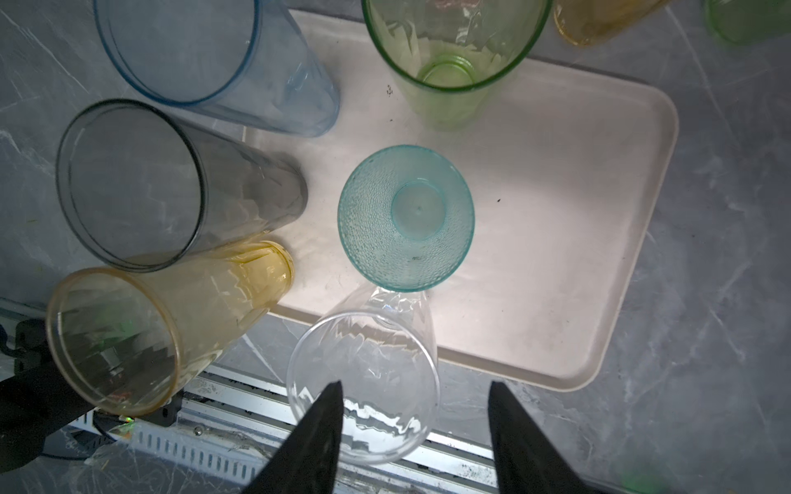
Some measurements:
Operator: Trimming a strip off just one side edge, which side, left or right, would you crop to cut out the teal tumbler at [405, 208] but keep the pale blue tumbler at [253, 60]?
Robot: right
Operator: Claim one: the teal tumbler at [405, 208] sits left of the pale blue tumbler at [253, 60]. Claim two: the teal tumbler at [405, 208] sits right of the pale blue tumbler at [253, 60]. Which claim is false, the second claim or the first claim?
Robot: the first claim
Operator: Which half of a mirrored copy of this photo contains the part of the pale tray at [561, 158], left or right?
Robot: left
Operator: Would cropping away the right half of the photo leave the part of the pale tray at [561, 158] in it?
Robot: no
